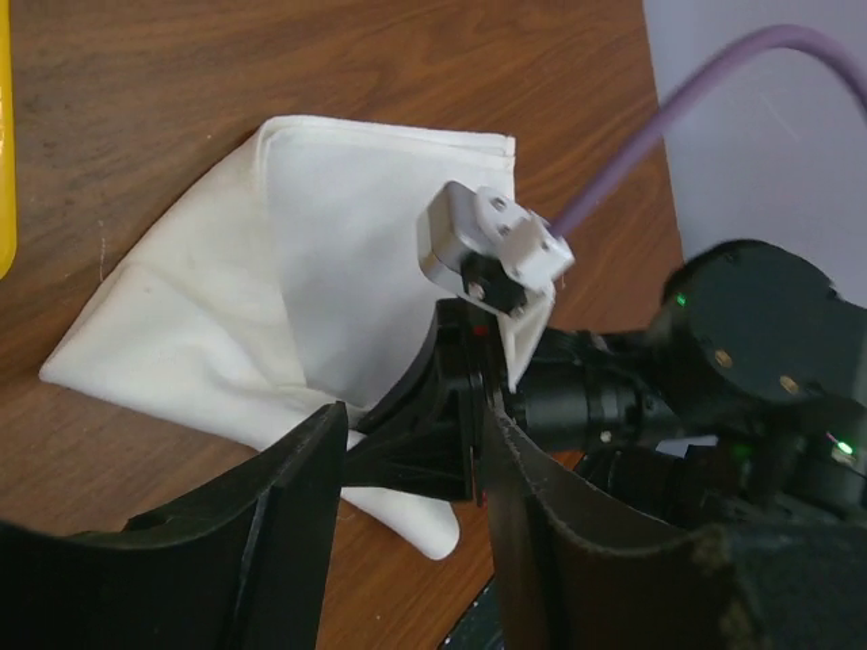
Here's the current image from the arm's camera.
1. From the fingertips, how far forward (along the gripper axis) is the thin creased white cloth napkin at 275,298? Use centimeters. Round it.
About 11 cm
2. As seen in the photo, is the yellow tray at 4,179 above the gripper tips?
Yes
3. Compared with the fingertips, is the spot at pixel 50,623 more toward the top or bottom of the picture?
Bottom
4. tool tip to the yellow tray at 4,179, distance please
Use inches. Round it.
About 6 in
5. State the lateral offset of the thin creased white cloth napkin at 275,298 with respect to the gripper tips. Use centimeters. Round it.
8 cm to the left
